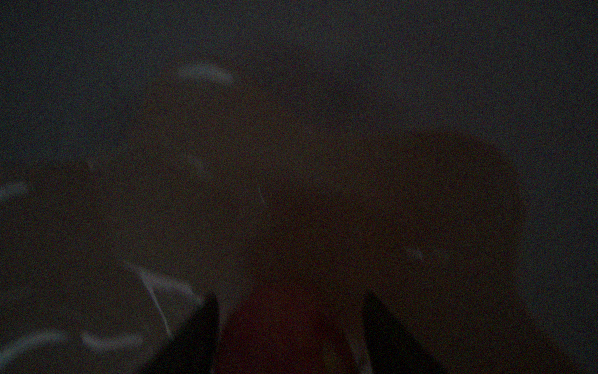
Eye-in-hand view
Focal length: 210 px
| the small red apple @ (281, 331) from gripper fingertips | 23 mm. |
